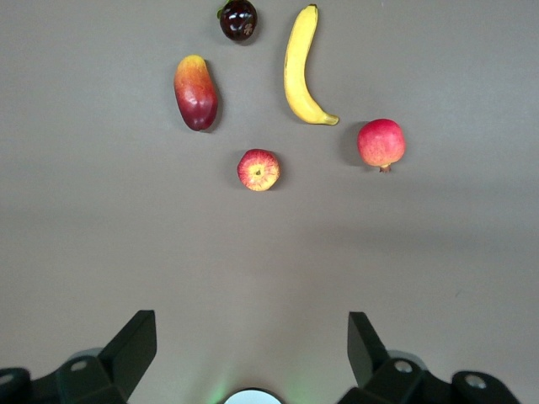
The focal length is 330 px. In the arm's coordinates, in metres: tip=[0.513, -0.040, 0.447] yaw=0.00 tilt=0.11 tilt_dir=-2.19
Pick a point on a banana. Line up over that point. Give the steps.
Banana: pixel (300, 100)
Spot straight below the gripper: (282, 195)
Error right in the image ~ 0.032 m
Error up in the image ~ 0.165 m
Image right, in the arm's axes = (cos(yaw), sin(yaw)) = (cos(0.00), sin(0.00)) = (1.000, 0.000)
Image up, in the arm's axes = (-sin(yaw), cos(yaw)) = (0.000, 1.000)
Move = error right * image right + error up * image up = 0.032 * (1.000, 0.000) + 0.165 * (0.000, 1.000) = (0.032, 0.165) m
Target = tip + move = (0.513, -0.040) + (0.032, 0.165) = (0.545, 0.125) m
Length of the move = sqrt(0.032**2 + 0.165**2) = 0.168 m
Lined up already (within 0.02 m)? 0.168 >= 0.02, so no
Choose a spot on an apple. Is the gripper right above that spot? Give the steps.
Apple: pixel (258, 172)
Spot straight below the gripper: (282, 195)
Error right in the image ~ -0.036 m
Error up in the image ~ 0.050 m
Image right, in the arm's axes = (cos(yaw), sin(yaw)) = (cos(0.00), sin(0.00)) = (1.000, 0.000)
Image up, in the arm's axes = (-sin(yaw), cos(yaw)) = (0.000, 1.000)
Move = error right * image right + error up * image up = -0.036 * (1.000, 0.000) + 0.050 * (0.000, 1.000) = (-0.036, 0.050) m
Target = tip + move = (0.513, -0.040) + (-0.036, 0.050) = (0.477, 0.010) m
Length of the move = sqrt((-0.036)**2 + 0.050**2) = 0.062 m
Lined up (within 0.02 m)? 0.062 >= 0.02, so no
